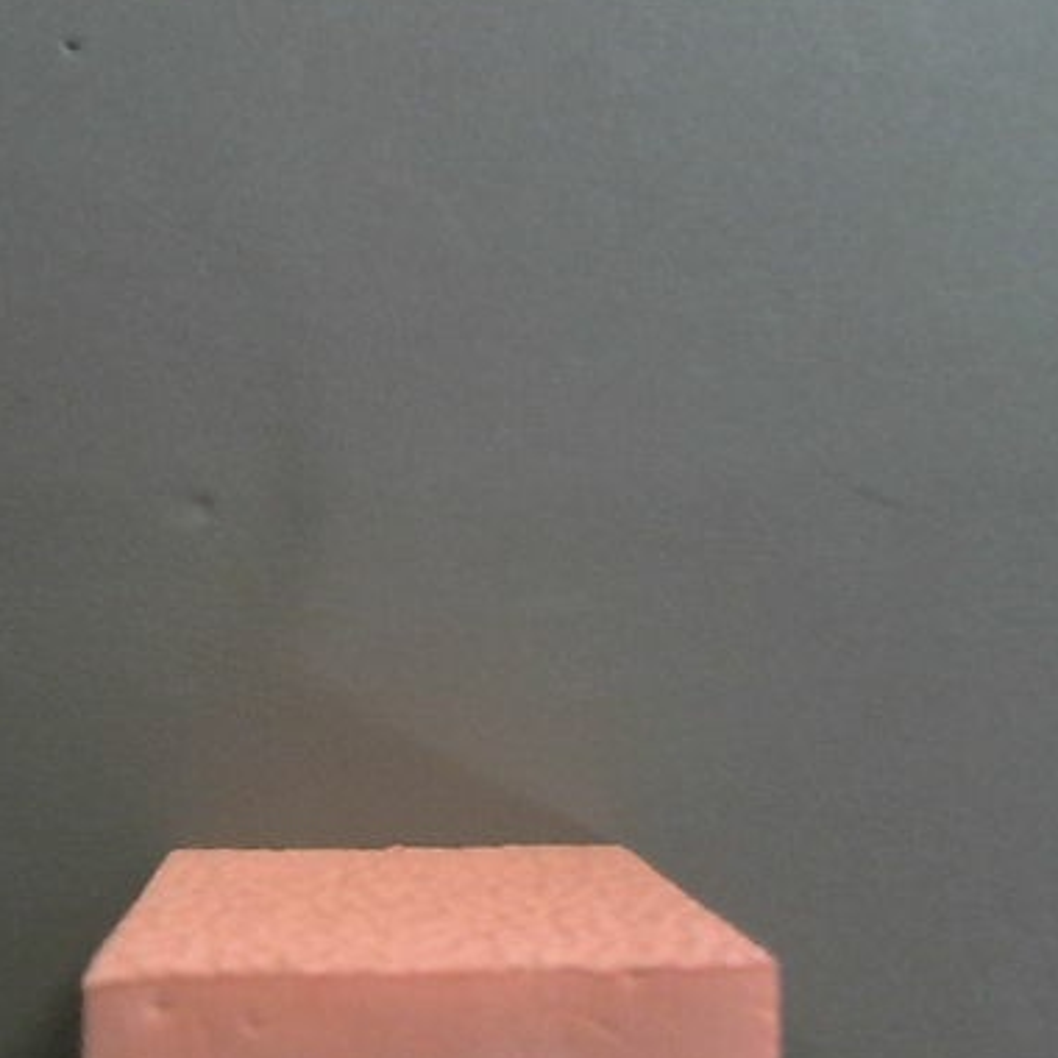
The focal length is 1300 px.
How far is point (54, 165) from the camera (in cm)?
17.6
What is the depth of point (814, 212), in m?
0.185
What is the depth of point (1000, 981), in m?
0.179
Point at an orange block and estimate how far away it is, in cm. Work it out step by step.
Pixel: (430, 1042)
Opposite edges: (82, 1027), (780, 1027)
Apparent size = 780 - 82 = 698 px
Actual size ≈ 6.2 cm
Depth = focal length · actual size / apparent size = 1300 · 6.2 / 698 = 11.5 cm
